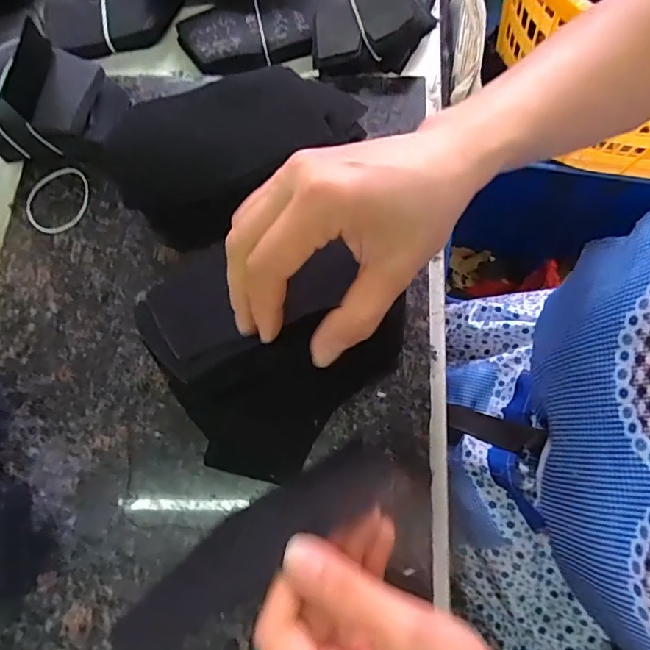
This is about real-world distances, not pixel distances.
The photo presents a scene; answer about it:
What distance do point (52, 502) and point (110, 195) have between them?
250 mm

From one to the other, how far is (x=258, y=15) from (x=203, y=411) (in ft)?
1.254

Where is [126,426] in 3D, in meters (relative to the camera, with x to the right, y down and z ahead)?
(-0.148, 0.075, 0.371)

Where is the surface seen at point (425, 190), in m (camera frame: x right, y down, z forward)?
(0.047, -0.064, 0.235)

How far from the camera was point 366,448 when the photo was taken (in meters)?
0.358

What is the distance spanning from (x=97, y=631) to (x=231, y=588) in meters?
0.127

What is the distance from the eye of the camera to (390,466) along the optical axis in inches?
13.86

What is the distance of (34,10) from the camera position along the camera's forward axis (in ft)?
1.699

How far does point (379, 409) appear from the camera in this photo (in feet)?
1.204

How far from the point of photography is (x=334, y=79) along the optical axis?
459 mm

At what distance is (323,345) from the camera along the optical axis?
24.3cm

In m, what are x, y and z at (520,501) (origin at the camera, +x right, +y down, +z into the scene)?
(0.154, 0.139, 0.392)

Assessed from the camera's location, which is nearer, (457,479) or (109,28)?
(457,479)

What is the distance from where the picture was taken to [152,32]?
0.493 meters

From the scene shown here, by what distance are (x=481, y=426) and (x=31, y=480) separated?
355mm

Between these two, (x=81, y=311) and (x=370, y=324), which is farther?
(x=81, y=311)

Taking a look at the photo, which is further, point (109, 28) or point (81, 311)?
point (109, 28)

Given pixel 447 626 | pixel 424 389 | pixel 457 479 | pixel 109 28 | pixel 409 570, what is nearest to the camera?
pixel 447 626

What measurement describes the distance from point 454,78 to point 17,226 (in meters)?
0.429

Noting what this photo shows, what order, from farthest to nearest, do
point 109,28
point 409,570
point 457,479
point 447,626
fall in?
point 109,28 → point 457,479 → point 409,570 → point 447,626

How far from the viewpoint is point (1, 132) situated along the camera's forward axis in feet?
1.348

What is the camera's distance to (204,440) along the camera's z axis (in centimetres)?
36.3

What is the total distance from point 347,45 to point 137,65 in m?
0.214
